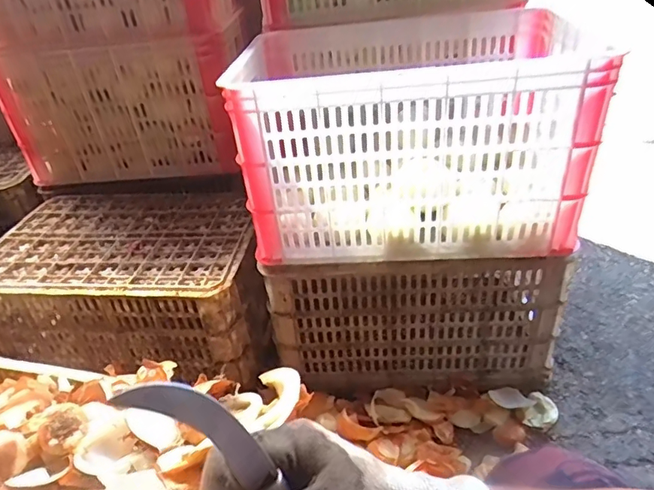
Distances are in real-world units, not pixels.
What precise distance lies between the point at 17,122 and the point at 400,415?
3.329 feet

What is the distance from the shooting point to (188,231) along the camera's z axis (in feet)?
3.146

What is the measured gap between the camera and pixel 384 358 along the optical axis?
0.918 meters

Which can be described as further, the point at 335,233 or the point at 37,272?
the point at 37,272

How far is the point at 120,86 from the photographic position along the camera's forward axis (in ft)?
3.317

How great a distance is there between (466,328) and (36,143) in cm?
100.5

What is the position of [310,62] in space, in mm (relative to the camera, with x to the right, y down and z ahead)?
(-31, -342, 944)

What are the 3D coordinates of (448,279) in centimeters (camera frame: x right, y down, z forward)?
(19.7, 5.8, 80.9)

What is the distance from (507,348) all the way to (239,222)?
0.556 meters

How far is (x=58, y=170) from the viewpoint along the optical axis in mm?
1141

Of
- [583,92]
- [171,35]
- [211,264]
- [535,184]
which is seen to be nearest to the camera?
[583,92]

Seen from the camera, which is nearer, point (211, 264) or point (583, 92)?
point (583, 92)

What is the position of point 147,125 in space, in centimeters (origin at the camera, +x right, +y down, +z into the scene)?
(-38.6, -25.7, 106.7)

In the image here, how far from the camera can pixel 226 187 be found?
117.1 cm

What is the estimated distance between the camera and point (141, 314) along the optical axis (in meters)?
0.844

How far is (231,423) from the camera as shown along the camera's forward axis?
0.686 ft

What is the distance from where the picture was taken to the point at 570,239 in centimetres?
76.4

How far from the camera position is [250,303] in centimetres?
93.4

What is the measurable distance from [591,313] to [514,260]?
471mm

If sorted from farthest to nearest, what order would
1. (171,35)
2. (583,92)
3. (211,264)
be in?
(171,35), (211,264), (583,92)

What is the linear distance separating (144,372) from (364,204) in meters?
0.388

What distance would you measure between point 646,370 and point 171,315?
3.006 ft

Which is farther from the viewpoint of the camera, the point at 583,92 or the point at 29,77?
the point at 29,77
